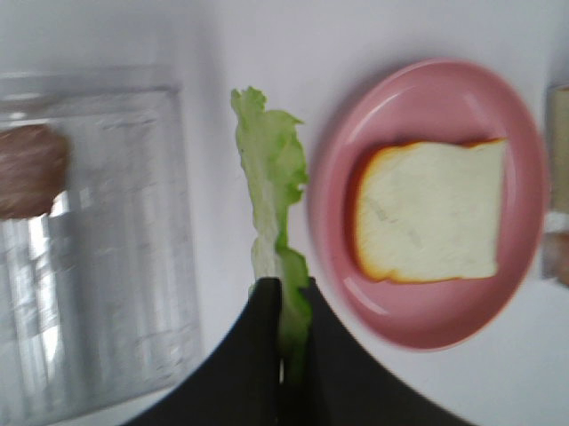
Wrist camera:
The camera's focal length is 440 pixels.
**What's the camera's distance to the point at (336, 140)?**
~29.7 cm

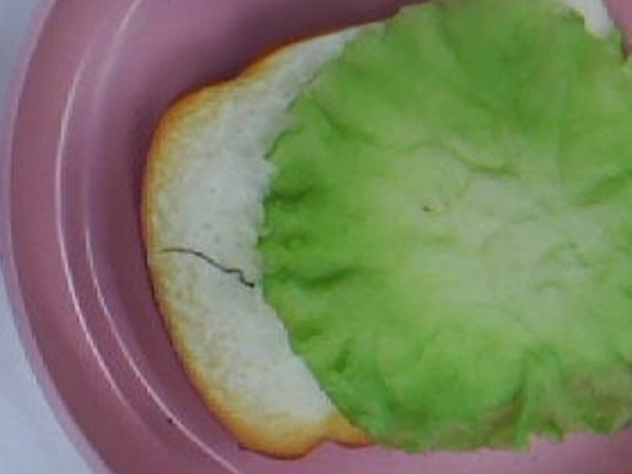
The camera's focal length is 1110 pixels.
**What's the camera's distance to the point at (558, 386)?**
~28.9 cm

